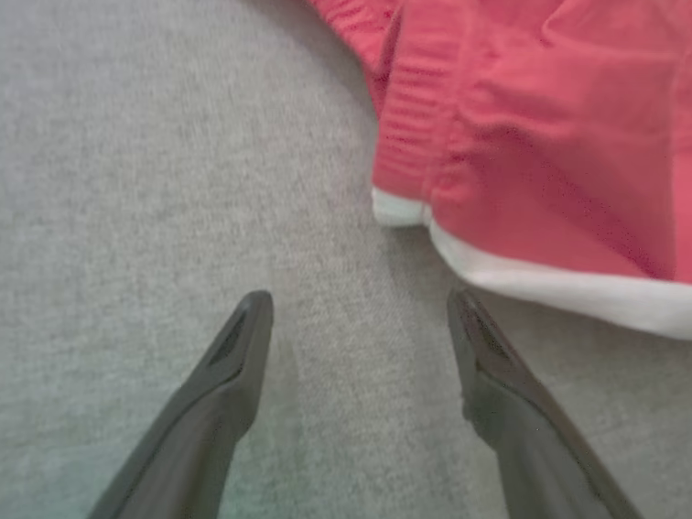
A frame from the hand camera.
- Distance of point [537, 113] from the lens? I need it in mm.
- Around 87 millimeters.
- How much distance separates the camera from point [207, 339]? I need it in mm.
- Around 105 millimeters.
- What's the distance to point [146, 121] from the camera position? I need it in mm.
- Around 138 millimeters.
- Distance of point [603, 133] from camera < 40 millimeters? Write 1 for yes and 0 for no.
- 0
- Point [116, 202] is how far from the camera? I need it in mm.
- Around 121 millimeters.
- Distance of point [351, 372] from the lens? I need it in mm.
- Around 108 millimeters.
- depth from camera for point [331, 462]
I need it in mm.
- Around 97 millimeters.
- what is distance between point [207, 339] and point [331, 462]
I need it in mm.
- Around 40 millimeters.
